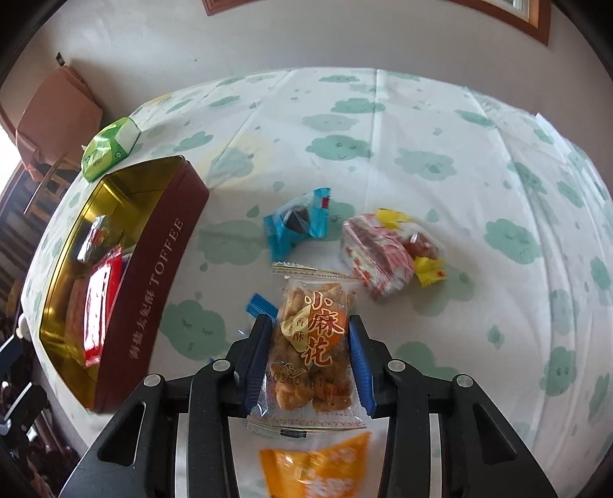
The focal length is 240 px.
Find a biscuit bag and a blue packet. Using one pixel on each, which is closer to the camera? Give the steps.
Biscuit bag: pixel (309, 384), depth ~ 9.6 cm
Blue packet: pixel (301, 218), depth ~ 15.9 cm
Depths: 9.6 < 15.9
Answer: biscuit bag
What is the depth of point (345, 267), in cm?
16.4
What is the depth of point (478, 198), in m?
0.17
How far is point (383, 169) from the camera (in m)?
0.20
